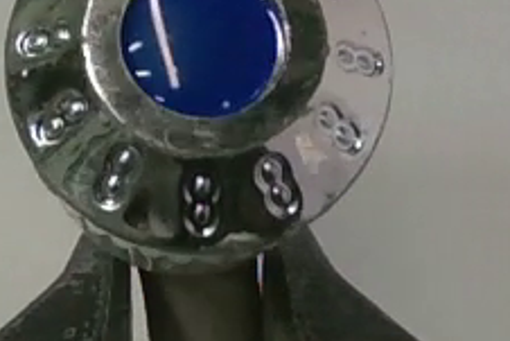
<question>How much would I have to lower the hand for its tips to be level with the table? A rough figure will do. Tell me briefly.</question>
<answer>The drop is 24 cm.</answer>
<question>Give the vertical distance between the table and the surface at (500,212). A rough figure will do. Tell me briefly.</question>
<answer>Its height is 0 cm.</answer>
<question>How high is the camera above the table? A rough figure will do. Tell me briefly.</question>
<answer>It's 36 cm up.</answer>
